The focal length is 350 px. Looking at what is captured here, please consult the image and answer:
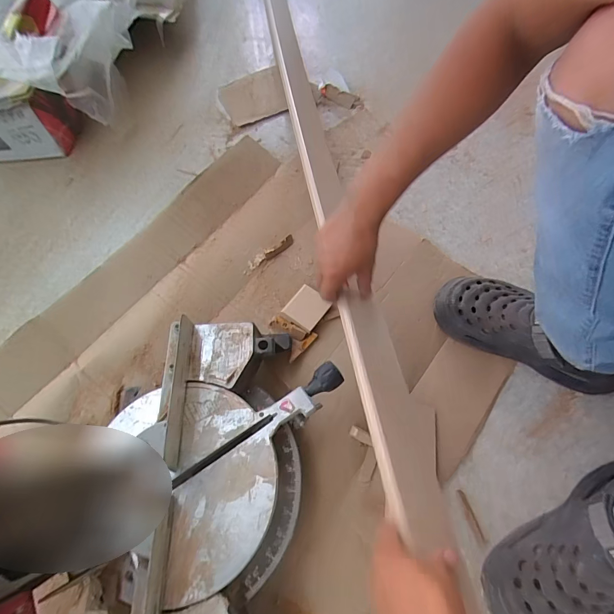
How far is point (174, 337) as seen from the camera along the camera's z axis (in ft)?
1.743

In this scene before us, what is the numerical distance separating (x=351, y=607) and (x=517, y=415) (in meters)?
0.363

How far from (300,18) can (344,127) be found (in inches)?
16.82

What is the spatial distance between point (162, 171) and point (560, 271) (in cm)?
78.0

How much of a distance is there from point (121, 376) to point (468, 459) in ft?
1.873

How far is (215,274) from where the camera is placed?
2.207 feet

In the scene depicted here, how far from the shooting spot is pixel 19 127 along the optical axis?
74.3 cm

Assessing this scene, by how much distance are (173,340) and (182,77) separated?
76.0cm

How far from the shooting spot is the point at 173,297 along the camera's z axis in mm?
646

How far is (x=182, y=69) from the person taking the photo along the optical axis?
0.927 m

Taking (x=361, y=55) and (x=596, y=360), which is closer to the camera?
(x=596, y=360)

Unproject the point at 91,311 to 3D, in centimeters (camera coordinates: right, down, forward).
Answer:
(-39.1, 0.8, 64.3)

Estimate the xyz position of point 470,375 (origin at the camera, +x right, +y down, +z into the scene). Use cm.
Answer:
(27.0, 11.4, 58.5)

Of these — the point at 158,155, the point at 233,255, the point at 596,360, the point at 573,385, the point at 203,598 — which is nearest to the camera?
the point at 203,598

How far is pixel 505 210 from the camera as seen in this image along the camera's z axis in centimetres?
71.3

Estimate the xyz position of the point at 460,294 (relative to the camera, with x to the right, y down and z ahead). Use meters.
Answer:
(0.249, -0.021, 0.576)

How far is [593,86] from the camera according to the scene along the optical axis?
0.235m

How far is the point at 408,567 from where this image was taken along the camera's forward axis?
315 millimetres

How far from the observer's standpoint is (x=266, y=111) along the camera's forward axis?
841 mm

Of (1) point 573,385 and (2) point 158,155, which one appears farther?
(2) point 158,155

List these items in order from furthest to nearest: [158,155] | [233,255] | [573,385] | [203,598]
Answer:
1. [158,155]
2. [233,255]
3. [573,385]
4. [203,598]

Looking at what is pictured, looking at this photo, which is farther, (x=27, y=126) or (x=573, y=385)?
(x=27, y=126)

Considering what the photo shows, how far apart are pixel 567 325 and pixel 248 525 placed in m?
0.473
